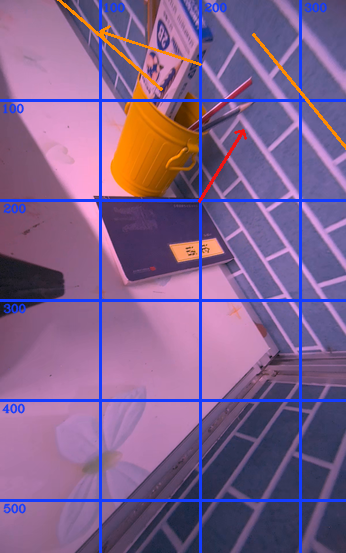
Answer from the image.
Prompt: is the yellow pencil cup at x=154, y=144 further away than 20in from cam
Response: no

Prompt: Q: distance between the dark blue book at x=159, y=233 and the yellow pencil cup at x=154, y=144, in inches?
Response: 4.4in

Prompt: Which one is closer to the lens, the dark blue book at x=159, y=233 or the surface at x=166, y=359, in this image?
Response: the surface at x=166, y=359

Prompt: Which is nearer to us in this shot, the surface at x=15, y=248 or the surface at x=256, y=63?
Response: the surface at x=15, y=248

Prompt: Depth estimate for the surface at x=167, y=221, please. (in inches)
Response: 11.9in

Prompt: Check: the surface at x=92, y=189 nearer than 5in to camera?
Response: no

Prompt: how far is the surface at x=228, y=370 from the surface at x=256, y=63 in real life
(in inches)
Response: 15.6in

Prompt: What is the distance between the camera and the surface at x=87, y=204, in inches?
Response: 10.4in

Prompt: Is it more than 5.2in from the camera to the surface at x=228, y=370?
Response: yes

